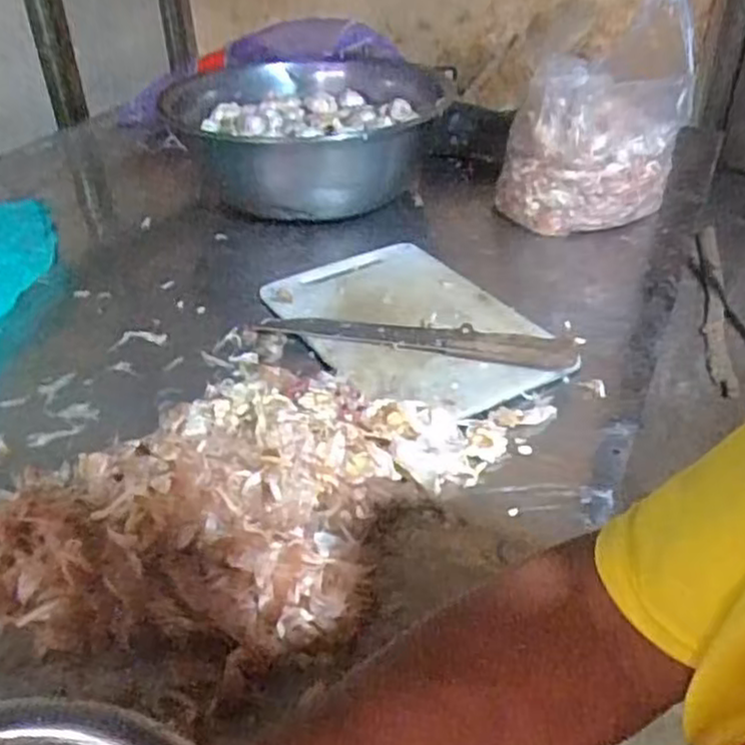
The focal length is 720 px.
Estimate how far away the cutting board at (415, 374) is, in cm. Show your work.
Edges: (259, 292), (579, 368)
True size ≈ 39.0 cm
Size in pixels = √((579 - 259)² + (368 - 292)²) = 329 px
Distance = focal length · true size / size in pixels = 720 · 39.0 / 329 = 85.3 cm
